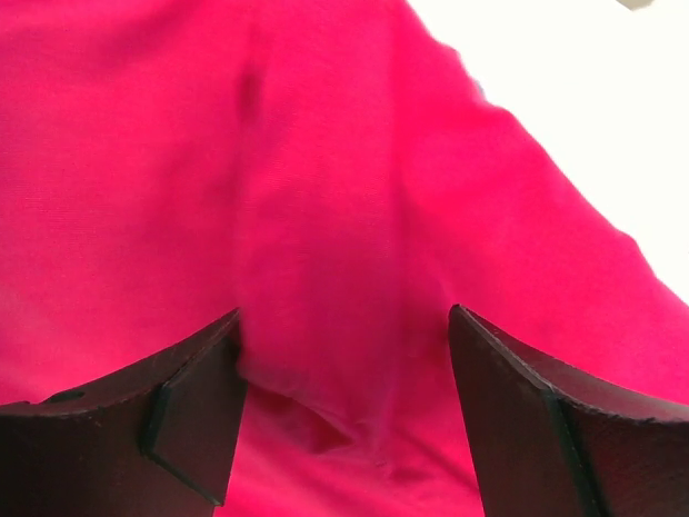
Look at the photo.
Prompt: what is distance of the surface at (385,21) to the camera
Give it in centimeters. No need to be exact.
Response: It's roughly 13 centimeters from the lens.

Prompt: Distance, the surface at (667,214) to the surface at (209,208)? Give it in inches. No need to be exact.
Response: They're about 6 inches apart.

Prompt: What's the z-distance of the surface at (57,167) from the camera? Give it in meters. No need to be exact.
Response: Depth: 0.14 meters.

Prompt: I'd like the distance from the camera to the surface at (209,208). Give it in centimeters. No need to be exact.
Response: 15 centimeters from the camera.

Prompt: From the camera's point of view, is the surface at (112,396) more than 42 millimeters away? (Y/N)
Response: Y

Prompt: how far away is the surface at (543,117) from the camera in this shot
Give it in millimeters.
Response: About 151 millimeters.

